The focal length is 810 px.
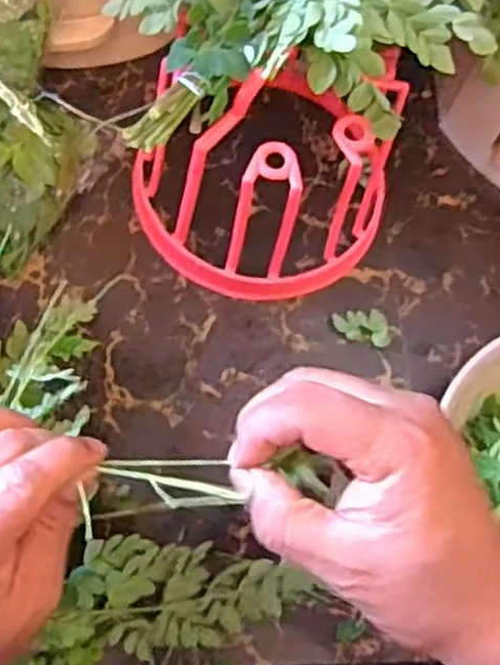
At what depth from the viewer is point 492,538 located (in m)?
0.335

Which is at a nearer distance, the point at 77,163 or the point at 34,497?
the point at 34,497

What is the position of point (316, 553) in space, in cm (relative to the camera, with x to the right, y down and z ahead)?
(2.4, 8.2, 32.7)

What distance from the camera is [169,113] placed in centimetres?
42.5

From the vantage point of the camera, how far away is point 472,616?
33.0 cm

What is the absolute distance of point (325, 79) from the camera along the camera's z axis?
16.81 inches

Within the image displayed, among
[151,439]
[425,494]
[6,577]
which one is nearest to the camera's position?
[425,494]

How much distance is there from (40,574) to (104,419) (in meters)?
0.177

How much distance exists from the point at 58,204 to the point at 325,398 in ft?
1.006

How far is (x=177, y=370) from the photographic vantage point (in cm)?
55.2

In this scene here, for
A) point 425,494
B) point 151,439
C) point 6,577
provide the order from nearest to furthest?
1. point 425,494
2. point 6,577
3. point 151,439

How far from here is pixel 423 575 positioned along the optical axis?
1.062 ft

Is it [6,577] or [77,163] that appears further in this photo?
[77,163]

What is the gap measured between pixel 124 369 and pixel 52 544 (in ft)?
0.637

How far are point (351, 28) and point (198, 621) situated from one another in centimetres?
33.1

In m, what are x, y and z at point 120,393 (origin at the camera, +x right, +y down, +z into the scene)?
(-0.087, 0.039, 0.544)

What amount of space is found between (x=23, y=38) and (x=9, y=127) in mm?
70

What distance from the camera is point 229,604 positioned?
1.575 ft

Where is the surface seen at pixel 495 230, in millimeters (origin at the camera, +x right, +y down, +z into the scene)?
(178, -78, 609)

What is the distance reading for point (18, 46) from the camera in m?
0.541

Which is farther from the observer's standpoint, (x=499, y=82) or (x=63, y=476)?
(x=499, y=82)

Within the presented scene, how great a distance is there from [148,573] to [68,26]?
1.233ft

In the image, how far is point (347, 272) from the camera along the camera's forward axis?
581 mm
